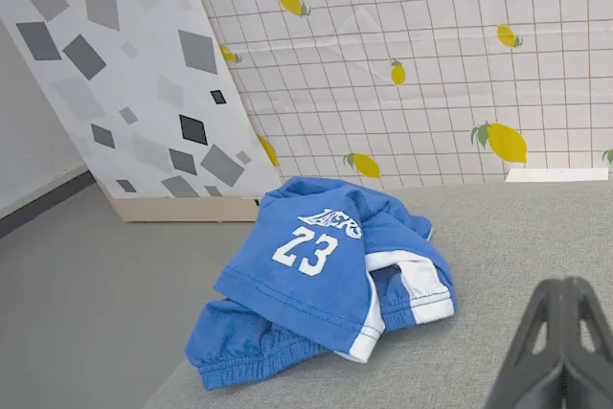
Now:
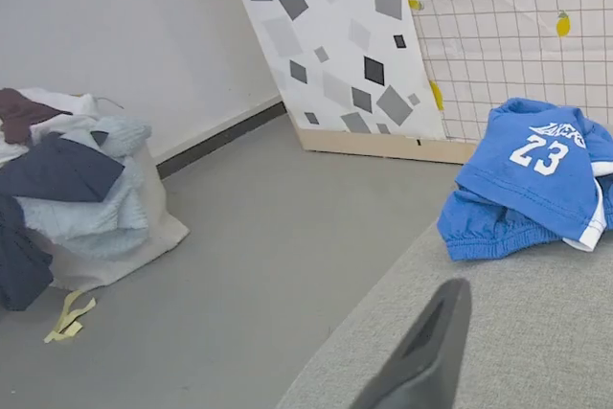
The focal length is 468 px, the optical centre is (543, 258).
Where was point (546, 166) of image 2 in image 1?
[312, 265]
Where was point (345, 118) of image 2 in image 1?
[166, 183]
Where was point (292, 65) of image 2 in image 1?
[95, 129]
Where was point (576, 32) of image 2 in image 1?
[412, 79]
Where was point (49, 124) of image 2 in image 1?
out of view
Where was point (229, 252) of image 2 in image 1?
[24, 358]
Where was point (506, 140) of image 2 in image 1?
[272, 234]
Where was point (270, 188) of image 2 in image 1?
[80, 271]
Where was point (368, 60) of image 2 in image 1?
[184, 119]
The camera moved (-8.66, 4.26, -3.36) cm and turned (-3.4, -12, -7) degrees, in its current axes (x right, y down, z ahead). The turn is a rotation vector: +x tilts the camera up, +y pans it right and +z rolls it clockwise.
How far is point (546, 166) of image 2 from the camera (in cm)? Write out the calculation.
Same point in image 1: (312, 265)
Lens distortion: small
With the camera's turn undone = (312, 265) rotated by (3.4, 12, 7) degrees = (426, 217)
Disparity in x = 426 − 546 = -120 px
Pixels from centre = 426 − 543 = -117 px
Depth = (focal length × move right − pixels from centre × move ahead) / disparity = (468 × (-8.66) − (-117) × (-3.36)) / (-120) = (-4052.88 − 393.12) / (-120) = -4446 / (-120) = 37.0 cm
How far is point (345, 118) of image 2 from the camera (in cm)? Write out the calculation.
Same point in image 1: (166, 183)
Lens distortion: too large to triangulate
Depth by eye ≈ 135.8 cm
